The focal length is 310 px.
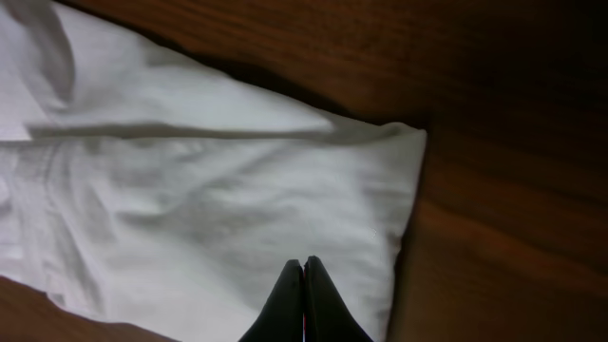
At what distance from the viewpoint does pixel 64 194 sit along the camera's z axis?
0.220 meters

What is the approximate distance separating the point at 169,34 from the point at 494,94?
19.2cm

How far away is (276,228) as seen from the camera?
190 mm

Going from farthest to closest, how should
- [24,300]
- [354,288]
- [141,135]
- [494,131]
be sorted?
[24,300], [141,135], [354,288], [494,131]

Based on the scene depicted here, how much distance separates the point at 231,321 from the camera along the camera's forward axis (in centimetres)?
20.4

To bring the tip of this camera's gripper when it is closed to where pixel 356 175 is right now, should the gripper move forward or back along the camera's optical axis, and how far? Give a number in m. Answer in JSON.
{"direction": "forward", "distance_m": 0.075}

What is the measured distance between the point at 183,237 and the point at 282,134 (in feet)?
0.316

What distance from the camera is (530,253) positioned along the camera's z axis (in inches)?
6.24

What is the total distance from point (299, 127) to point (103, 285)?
18.5 cm

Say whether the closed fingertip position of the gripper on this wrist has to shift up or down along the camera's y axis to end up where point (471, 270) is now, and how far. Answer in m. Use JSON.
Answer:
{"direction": "down", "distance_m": 0.020}

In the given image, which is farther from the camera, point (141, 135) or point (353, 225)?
point (141, 135)

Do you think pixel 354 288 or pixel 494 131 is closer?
pixel 494 131

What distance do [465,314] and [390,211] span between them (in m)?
0.071

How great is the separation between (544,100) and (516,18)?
0.042 m

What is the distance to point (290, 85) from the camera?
0.180 metres

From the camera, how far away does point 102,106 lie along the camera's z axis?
0.691ft

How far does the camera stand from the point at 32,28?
21.5 cm

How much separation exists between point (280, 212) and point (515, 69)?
14.6 centimetres

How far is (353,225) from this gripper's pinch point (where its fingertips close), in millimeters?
86

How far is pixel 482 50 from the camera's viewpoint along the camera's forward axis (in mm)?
154

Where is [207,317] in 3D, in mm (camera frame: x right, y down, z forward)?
(-64, 101, 209)

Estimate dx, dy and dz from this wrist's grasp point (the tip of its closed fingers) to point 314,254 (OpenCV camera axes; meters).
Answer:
(0.008, 0.016, 0.090)

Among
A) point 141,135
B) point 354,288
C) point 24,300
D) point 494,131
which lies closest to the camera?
point 494,131

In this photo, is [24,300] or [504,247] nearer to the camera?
[504,247]

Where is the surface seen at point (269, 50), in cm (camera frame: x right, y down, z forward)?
(-1.9, -7.0, 18.0)

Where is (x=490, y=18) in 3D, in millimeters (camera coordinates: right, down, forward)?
(94, -75, 152)

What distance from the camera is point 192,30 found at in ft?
0.625
